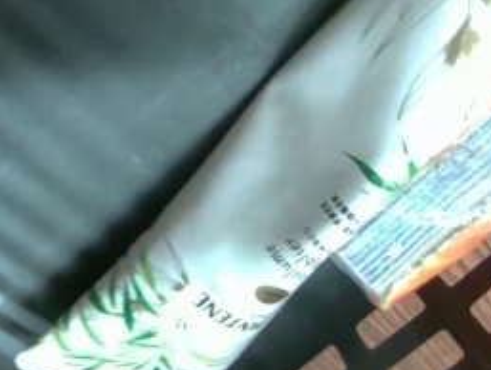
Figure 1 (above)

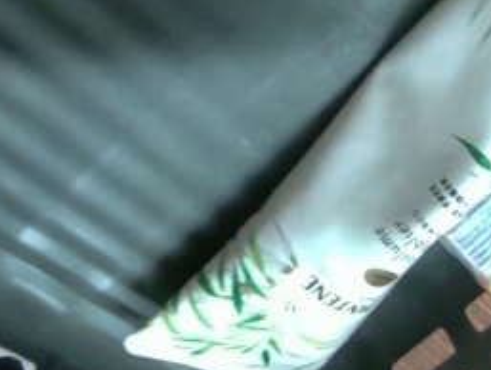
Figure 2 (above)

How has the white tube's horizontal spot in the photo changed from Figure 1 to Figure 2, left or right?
right
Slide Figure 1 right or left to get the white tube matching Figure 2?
right
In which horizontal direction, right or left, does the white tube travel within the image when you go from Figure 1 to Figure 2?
right
